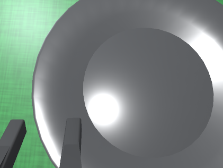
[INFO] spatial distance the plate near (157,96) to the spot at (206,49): 84 mm
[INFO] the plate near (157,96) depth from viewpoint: 252 mm
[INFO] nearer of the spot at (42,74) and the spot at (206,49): the spot at (42,74)
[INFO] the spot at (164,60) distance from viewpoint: 260 mm
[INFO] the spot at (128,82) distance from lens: 252 mm
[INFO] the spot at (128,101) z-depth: 248 mm
